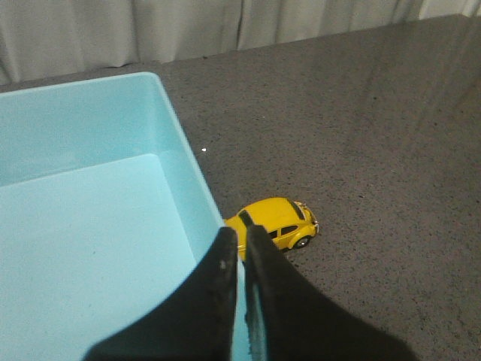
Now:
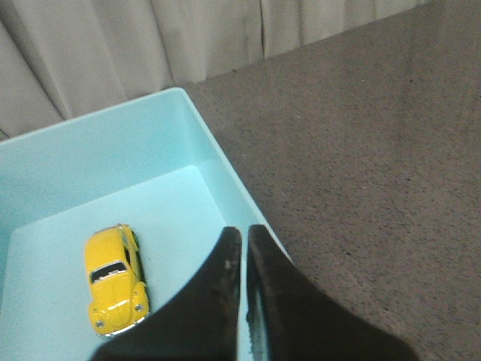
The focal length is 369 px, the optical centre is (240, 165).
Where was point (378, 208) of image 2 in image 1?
[329, 222]
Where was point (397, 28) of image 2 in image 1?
[368, 42]
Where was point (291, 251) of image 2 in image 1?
hidden
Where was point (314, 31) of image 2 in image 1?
[290, 31]
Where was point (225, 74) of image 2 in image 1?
[195, 60]
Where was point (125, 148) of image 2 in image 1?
[80, 127]
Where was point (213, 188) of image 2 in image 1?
[170, 182]
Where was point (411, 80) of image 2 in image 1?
[374, 98]
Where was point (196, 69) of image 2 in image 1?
[165, 49]
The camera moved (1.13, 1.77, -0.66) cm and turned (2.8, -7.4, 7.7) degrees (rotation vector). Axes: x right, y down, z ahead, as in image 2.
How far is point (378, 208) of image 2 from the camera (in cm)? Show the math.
Match in image 1: (329, 222)
Lens distortion: small
With the camera's turn undone = (329, 222) rotated by (-2.8, 7.4, -7.7) degrees = (391, 227)
Disparity in y = 227 − 208 = 19 px
Pixels from centre = 227 − 165 = 62 px
Depth = (focal length × move down − pixels from centre × move ahead) ÷ disparity = (369 × 1.77 − 62 × (-0.66)) ÷ 19 = (653.13 − (-40.92)) ÷ 19 = 694.05 ÷ 19 = 36.5 cm
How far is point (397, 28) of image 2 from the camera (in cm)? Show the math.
Match in image 1: (368, 42)
Lens distortion: small
With the camera's turn undone = (368, 42) rotated by (-2.8, 7.4, -7.7) degrees = (404, 36)
Disparity in y = 36 − 28 = 8 px, too small to triangulate
Depth by eye ≈ 67.4 cm
